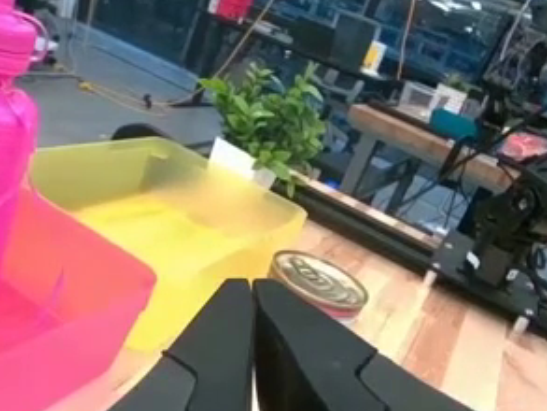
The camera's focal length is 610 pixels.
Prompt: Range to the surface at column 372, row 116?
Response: It's 202.4 centimetres away.

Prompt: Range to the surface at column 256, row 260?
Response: It's 50.6 centimetres away.

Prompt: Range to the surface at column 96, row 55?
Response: It's 501.0 centimetres away.

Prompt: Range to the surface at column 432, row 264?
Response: It's 74.5 centimetres away.

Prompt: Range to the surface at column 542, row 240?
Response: It's 72.1 centimetres away.

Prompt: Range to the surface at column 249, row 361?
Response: It's 7.3 centimetres away.

